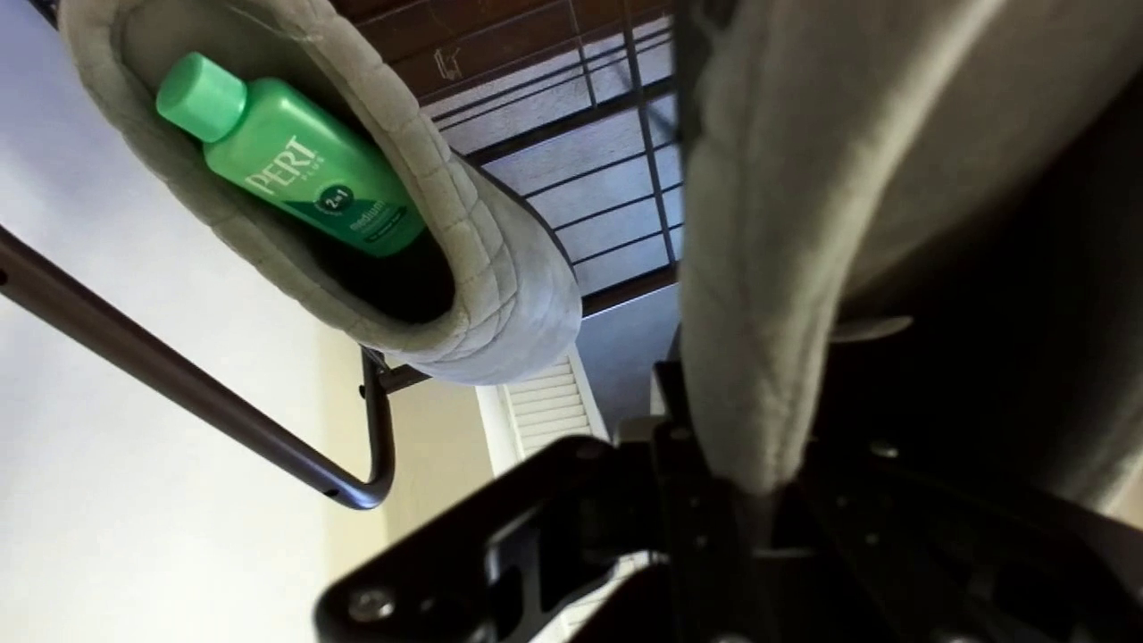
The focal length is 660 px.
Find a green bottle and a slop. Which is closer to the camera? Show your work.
Green bottle: pixel (309, 166), depth ≈ 22.4 cm
Slop: pixel (758, 224), depth ≈ 9.7 cm
Depths: 9.7 < 22.4
Closer: slop
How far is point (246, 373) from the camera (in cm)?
87.3
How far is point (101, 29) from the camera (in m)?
0.192
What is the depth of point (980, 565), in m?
0.106
